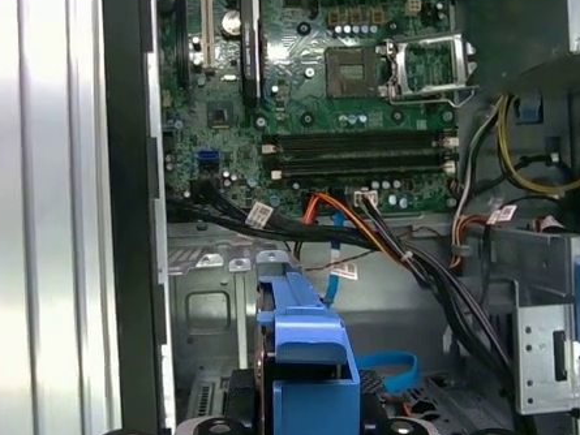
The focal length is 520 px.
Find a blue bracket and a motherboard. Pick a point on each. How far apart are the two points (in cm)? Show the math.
Blue bracket: pixel (316, 410), depth ~ 12.1 cm
Motherboard: pixel (292, 104), depth ~ 43.0 cm
Difference across the image ~ 12.7 cm
Depth difference = 43.0 - 12.1 = 30.9 cm
Distance = sqrt(difference across the image**2 + depth difference**2) = sqrt(12.7**2 + 30.9**2) = 33.4 cm
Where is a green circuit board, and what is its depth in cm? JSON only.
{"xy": [209, 117], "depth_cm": 42.5}
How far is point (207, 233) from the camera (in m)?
0.430
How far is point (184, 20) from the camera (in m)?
0.421
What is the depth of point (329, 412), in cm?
12.1
